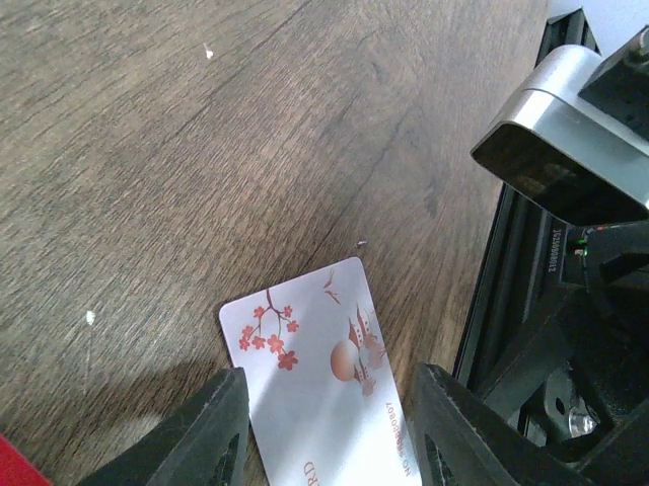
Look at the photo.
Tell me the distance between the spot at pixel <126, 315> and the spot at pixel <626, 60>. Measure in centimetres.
11.8
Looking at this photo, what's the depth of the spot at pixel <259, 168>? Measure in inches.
4.6
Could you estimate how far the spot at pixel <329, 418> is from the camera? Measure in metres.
0.119
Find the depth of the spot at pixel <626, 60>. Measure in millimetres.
80
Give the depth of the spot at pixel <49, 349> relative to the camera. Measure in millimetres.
78
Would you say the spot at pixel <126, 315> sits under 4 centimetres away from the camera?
no
